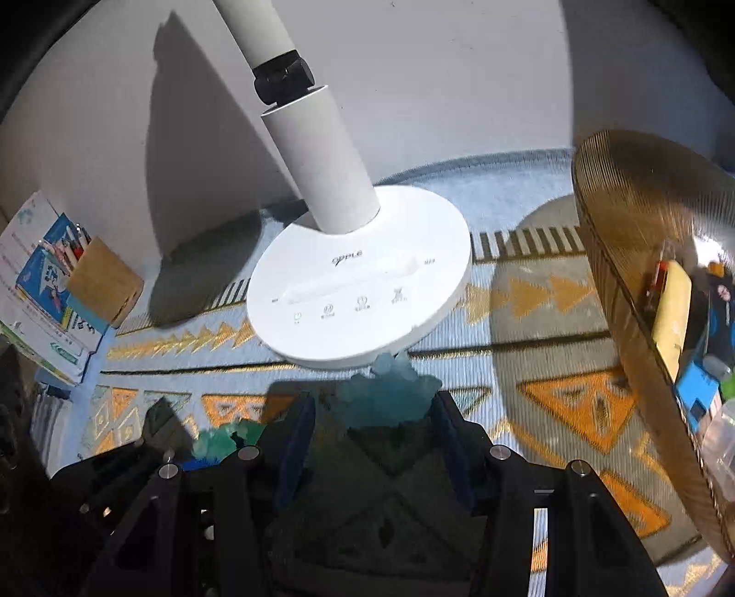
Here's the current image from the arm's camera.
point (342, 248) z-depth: 181 mm
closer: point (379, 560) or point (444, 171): point (379, 560)
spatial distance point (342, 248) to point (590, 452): 183 mm
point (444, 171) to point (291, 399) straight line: 217 mm
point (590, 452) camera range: 86 mm
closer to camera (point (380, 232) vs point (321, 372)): point (321, 372)
